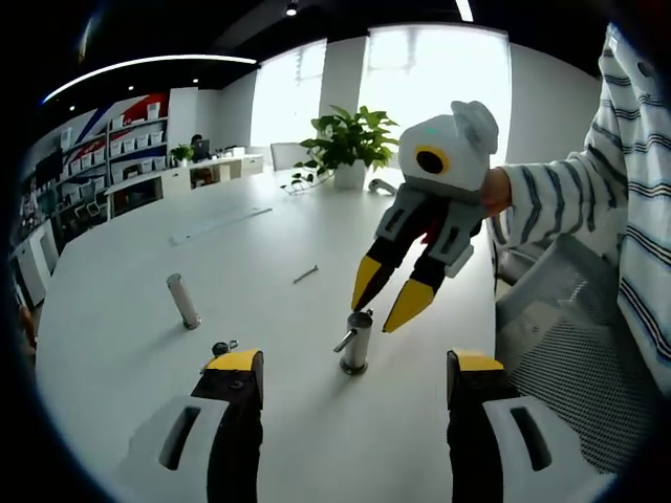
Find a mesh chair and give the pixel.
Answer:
(566,304)

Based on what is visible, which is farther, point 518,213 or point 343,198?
point 343,198

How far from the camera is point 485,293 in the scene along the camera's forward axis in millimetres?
317

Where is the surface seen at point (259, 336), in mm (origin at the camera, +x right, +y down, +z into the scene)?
(-99, 87, 213)

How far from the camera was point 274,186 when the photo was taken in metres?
0.862

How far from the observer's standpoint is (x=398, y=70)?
1.889 meters

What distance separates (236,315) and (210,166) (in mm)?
3946

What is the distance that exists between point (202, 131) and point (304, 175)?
470.3 cm

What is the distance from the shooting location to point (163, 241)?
0.369 metres

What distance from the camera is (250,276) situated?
0.307 m

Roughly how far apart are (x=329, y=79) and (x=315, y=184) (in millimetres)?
2474

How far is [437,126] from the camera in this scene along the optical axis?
0.137 meters

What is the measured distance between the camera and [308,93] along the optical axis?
263.7 cm

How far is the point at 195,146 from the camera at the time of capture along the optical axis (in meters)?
2.528

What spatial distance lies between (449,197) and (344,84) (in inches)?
117.03

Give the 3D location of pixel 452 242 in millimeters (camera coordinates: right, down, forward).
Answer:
(82, -11, 167)

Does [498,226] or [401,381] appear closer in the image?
[401,381]

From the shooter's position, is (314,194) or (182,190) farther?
(182,190)
